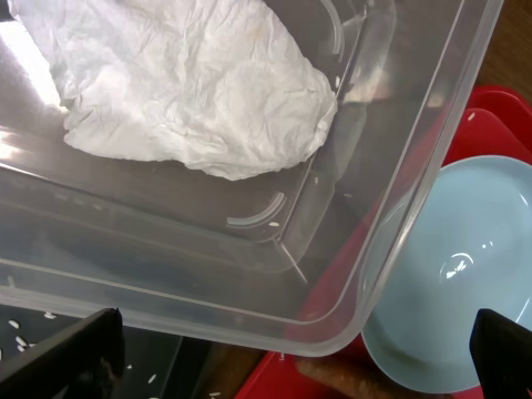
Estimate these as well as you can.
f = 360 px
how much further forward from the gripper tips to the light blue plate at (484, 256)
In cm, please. Around 16.5 cm.
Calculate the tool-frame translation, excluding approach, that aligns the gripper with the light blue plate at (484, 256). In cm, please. Right 14.6 cm / down 9.2 cm.
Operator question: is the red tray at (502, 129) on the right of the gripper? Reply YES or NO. YES.
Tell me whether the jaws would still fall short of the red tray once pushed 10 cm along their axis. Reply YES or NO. YES.
